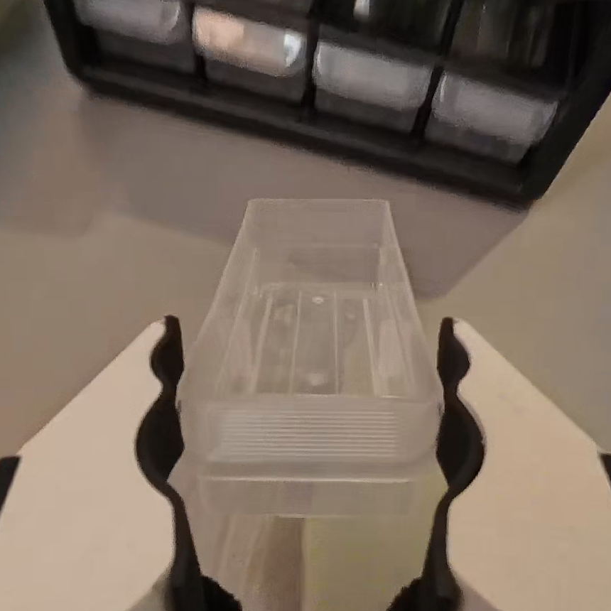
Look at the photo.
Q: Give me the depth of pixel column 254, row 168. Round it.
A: About 33 cm.
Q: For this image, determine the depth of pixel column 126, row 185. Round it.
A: About 31 cm.
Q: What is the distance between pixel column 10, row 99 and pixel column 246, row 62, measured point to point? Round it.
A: About 14 cm.
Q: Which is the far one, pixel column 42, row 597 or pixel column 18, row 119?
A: Pixel column 18, row 119.
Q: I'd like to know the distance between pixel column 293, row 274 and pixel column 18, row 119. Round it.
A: About 21 cm.
